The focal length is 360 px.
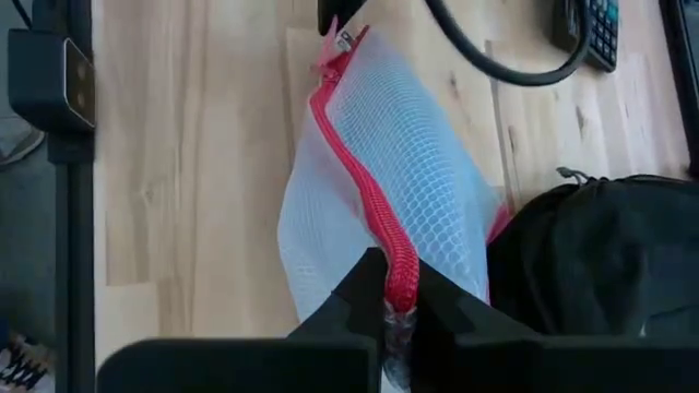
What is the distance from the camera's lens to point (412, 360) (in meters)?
0.080

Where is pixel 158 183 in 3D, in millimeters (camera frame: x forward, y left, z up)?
(253, 138, 11)

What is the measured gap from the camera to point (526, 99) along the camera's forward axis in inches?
15.88

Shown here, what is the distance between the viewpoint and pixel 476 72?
0.381 m

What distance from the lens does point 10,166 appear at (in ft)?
2.740

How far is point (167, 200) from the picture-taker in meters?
0.253

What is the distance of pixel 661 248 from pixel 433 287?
0.419 m

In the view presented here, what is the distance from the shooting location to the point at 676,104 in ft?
1.690

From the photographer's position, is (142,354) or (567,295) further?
(567,295)

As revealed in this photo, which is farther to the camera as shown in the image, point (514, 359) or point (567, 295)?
point (567, 295)

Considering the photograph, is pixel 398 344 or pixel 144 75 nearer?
pixel 398 344

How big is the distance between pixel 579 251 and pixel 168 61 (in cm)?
34.8

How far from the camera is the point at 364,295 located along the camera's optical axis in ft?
0.238

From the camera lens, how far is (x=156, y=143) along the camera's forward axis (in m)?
0.256

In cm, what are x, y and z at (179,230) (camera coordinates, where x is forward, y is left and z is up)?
(25.3, 12.3, -2.3)

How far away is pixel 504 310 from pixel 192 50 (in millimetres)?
316

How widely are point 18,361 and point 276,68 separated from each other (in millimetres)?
885

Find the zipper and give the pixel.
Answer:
(366, 187)
